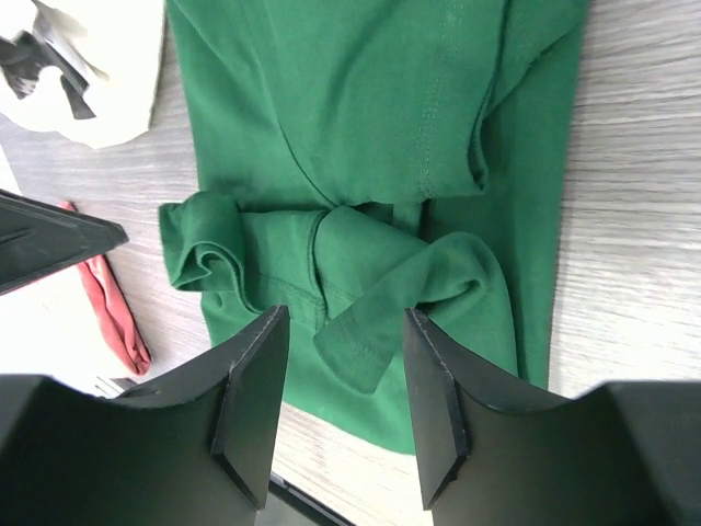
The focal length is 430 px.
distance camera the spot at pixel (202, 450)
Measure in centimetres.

6.3 cm

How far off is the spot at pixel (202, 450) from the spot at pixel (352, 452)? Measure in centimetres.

29.5 cm

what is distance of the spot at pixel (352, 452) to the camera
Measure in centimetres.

33.3 cm

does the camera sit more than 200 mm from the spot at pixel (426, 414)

Nope

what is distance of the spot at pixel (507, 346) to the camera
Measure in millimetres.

188 mm

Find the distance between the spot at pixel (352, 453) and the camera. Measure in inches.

13.1 in

